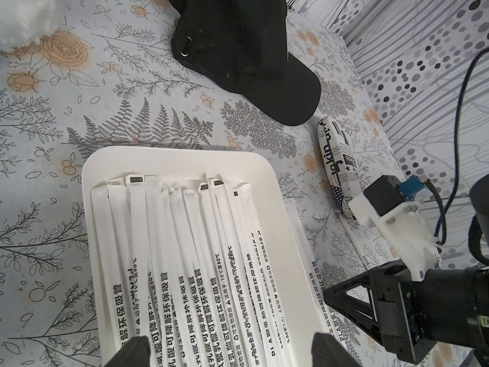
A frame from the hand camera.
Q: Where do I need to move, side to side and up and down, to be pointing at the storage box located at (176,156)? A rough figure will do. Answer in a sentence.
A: Correction is 5 cm to the left and 3 cm up.
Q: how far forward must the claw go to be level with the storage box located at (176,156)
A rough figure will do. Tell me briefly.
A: About 16 cm, forward only.
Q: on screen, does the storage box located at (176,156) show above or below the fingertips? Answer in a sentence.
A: In the image, the storage box located at (176,156) is above the fingertips.
